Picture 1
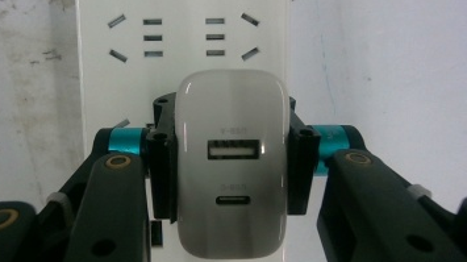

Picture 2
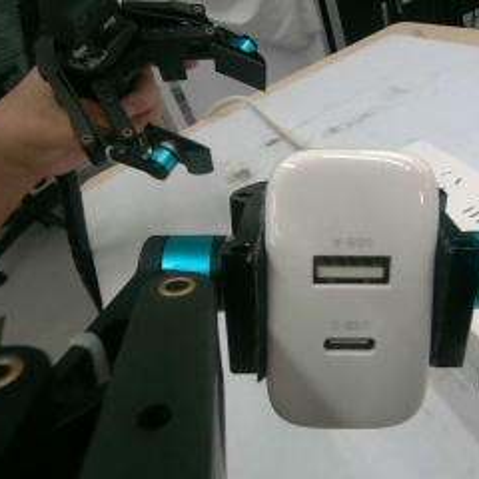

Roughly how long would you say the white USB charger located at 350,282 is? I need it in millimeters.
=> 59
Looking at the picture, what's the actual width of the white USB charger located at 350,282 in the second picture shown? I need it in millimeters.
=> 35
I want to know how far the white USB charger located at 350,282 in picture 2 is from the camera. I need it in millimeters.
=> 90
